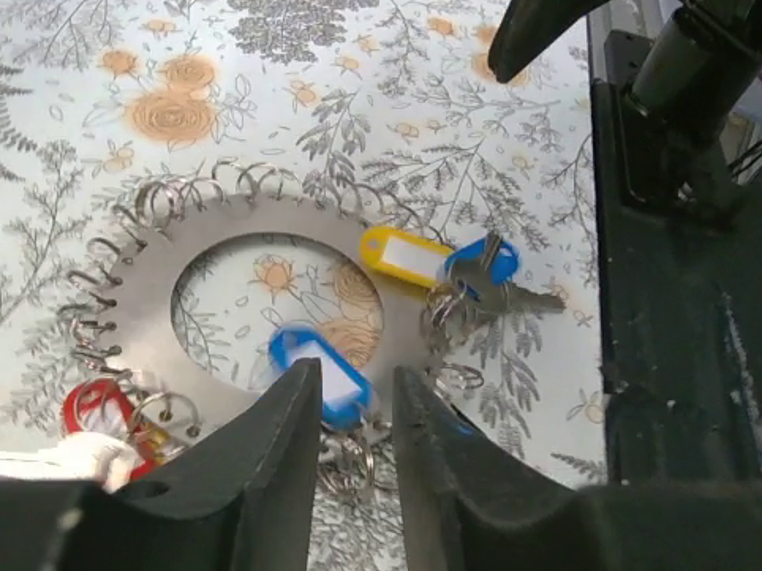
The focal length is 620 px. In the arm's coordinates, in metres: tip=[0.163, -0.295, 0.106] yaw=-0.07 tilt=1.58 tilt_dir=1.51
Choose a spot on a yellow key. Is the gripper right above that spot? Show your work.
Yellow key: pixel (392, 252)
Spot straight below the gripper: (314, 513)
Gap right in the image ~ 0.026 m
Gap up in the image ~ 0.112 m
Image right, in the arm's axes = (cos(yaw), sin(yaw)) = (cos(-0.07), sin(-0.07)) = (0.998, -0.070)
Image up, in the arm's axes = (-sin(yaw), cos(yaw)) = (0.070, 0.998)
Move = gap right * image right + gap up * image up = 0.026 * (0.998, -0.070) + 0.112 * (0.070, 0.998) = (0.034, 0.110) m
New position = tip + move = (0.163, -0.295) + (0.034, 0.110) = (0.197, -0.185) m
Length of the move = sqrt(0.034**2 + 0.110**2) = 0.115 m
Lined up (within 0.02 m)? 0.115 >= 0.02, so no
